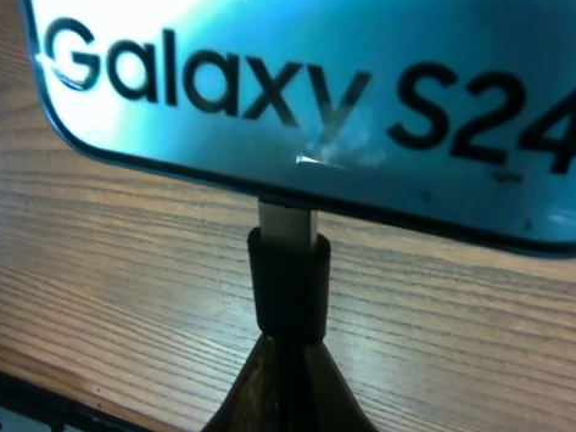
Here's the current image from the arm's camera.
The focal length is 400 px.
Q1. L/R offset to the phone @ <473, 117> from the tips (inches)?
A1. Approximately 0.7 in right.

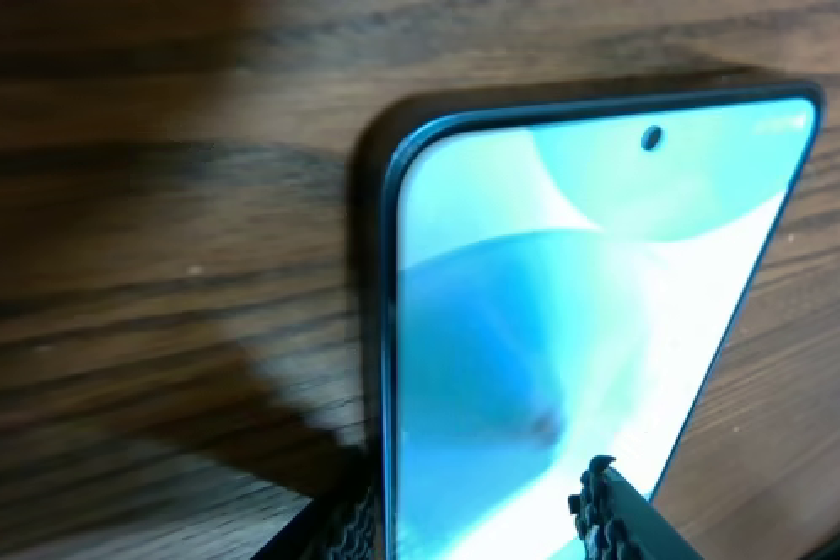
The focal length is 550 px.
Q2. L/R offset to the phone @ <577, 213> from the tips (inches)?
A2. Approximately 0.7 in right.

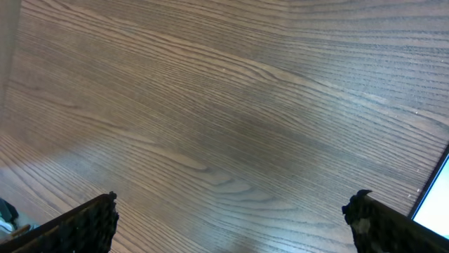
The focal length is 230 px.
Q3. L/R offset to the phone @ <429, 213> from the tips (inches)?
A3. Approximately 9.1 in right.

